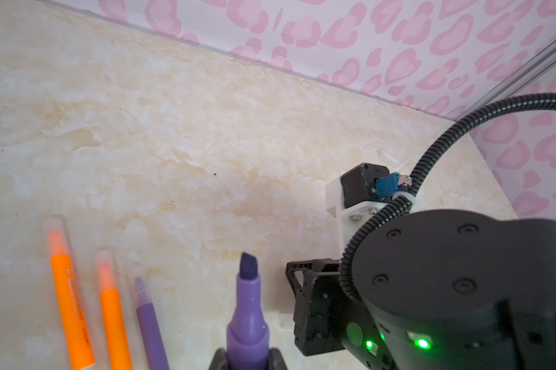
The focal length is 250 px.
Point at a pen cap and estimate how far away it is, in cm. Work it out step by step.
Location: (135, 271)
Edge pixels: (133, 264), (143, 304)
Apparent size = √((143 - 133)² + (304 - 264)²) = 41 px
Physical size ≈ 3.9 cm
Distance = focal length · physical size / apparent size = 250 · 3.9 / 41 = 23.8 cm
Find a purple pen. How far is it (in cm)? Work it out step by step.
Location: (249, 333)
Edge pixels: (226, 347), (268, 347)
Apparent size = 268 - 226 = 42 px
Physical size ≈ 1.3 cm
Distance = focal length · physical size / apparent size = 250 · 1.3 / 42 = 7.7 cm
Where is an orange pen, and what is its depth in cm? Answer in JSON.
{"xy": [61, 263], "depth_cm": 21.6}
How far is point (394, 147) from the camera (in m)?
0.50
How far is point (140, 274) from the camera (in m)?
0.25
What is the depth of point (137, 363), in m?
0.21
